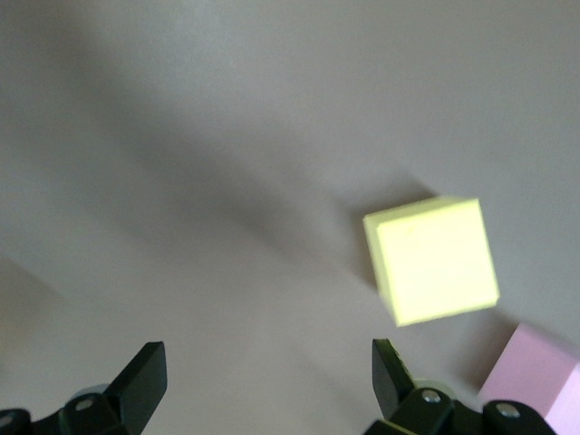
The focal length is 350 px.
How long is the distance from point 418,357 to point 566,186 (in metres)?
0.166

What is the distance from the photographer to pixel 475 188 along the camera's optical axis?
25.5 centimetres

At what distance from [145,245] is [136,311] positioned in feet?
0.180

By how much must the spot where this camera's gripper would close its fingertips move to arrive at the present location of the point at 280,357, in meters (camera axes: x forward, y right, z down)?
(0.112, 0.002, 0.050)

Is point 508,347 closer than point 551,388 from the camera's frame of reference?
No

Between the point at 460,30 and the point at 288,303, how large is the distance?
0.234 metres

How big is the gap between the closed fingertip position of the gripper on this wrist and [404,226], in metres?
0.102

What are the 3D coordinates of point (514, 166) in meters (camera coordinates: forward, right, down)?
(0.251, 0.160, -0.038)

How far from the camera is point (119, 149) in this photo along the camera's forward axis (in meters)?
0.267

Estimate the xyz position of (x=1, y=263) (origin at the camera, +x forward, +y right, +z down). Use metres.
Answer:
(0.281, -0.236, 0.036)

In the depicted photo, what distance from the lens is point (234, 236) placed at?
0.269m

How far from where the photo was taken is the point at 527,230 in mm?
255

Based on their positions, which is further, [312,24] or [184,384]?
[184,384]

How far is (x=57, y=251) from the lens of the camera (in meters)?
0.278

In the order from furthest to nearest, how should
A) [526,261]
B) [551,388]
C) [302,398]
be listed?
[302,398]
[526,261]
[551,388]

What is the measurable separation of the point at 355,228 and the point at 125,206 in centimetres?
17.8

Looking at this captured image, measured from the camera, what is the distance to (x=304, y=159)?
260mm

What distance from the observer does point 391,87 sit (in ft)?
0.825

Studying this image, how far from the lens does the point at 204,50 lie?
0.257 m

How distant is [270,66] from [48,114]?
0.575 ft

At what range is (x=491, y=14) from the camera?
243 millimetres

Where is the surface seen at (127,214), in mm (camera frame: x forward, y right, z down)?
(272, -128, -4)

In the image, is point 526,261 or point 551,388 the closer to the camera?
point 551,388

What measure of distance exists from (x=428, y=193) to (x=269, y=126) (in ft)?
0.416

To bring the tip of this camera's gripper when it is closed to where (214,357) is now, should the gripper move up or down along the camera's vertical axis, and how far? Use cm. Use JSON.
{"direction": "down", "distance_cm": 5.1}

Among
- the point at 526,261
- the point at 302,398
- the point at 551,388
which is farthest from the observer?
the point at 302,398

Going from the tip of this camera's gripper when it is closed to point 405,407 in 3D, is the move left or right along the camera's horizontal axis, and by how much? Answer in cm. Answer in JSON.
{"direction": "right", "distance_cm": 4.3}
